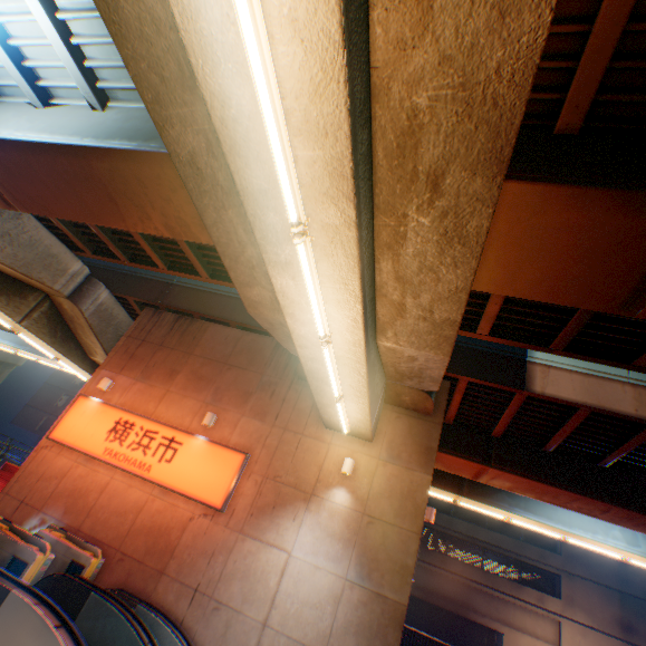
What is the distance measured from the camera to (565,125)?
195 inches

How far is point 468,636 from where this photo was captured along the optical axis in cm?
2707

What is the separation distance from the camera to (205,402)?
11965mm

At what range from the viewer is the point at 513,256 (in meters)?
5.43

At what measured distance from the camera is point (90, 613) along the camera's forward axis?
6.82 metres

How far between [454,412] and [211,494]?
346 inches

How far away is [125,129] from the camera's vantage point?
7.04 m

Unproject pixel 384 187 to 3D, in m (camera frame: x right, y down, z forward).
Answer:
(0.75, -1.63, 4.34)

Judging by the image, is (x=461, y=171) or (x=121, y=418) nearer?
(x=461, y=171)

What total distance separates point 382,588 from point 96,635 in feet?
19.4

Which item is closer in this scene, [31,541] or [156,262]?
[31,541]

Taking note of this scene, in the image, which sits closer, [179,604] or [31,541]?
[31,541]

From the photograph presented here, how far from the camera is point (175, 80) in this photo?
4.22 m

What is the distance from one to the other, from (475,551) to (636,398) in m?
26.0

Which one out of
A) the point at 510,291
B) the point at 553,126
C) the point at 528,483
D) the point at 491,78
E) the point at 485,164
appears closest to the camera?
the point at 491,78

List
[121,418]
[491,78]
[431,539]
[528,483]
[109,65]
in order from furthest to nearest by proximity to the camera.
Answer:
[431,539] > [528,483] > [121,418] > [109,65] > [491,78]

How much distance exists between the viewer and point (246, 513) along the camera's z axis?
32.0 ft

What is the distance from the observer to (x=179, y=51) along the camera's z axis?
394 centimetres

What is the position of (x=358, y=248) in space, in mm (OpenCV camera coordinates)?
(444, -917, 4415)

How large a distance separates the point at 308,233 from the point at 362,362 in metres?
3.04

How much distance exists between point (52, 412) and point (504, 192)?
5154 cm

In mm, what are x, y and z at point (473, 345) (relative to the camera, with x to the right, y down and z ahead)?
(5085, 760, 11927)

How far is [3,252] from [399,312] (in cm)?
1315
